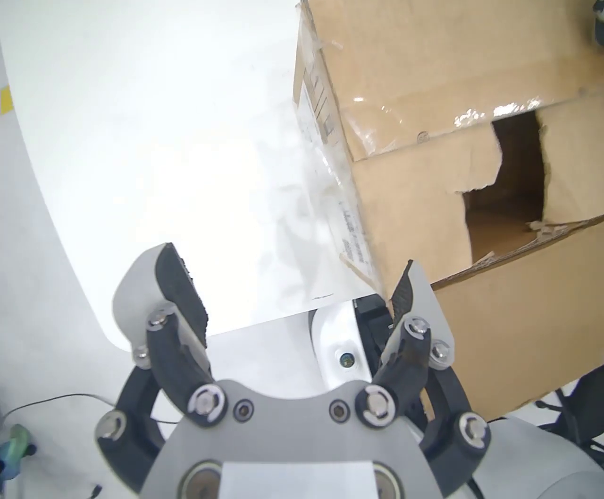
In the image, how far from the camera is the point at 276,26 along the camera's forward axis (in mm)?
278

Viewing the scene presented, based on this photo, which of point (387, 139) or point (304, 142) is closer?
point (387, 139)

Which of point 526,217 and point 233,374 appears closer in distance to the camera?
point 526,217

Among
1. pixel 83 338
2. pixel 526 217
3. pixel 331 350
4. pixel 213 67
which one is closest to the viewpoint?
pixel 526 217

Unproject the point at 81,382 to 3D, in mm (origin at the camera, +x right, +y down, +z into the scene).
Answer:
(-1044, 634, 1019)

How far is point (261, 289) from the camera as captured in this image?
352 millimetres

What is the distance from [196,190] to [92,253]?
187 mm

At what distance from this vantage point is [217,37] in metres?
0.28

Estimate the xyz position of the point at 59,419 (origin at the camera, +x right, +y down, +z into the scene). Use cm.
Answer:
(-124.6, 88.5, 105.0)

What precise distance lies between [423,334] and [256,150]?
0.990 feet

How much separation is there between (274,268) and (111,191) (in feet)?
0.85

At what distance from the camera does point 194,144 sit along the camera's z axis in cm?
30.2

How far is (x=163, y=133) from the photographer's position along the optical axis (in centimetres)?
29.6

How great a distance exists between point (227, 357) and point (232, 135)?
100.6cm

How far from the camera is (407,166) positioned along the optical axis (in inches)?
6.61

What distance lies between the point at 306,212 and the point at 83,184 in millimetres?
321

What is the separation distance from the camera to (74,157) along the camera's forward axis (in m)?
0.29

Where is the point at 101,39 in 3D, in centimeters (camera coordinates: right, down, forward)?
(-25.8, -28.4, 26.5)

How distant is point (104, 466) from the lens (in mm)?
1123

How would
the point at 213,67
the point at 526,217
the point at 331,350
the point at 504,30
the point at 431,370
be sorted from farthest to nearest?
1. the point at 331,350
2. the point at 213,67
3. the point at 526,217
4. the point at 504,30
5. the point at 431,370

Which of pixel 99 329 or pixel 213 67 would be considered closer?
pixel 213 67

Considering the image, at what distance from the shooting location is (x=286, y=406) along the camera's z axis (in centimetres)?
6.0

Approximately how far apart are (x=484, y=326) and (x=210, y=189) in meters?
0.35
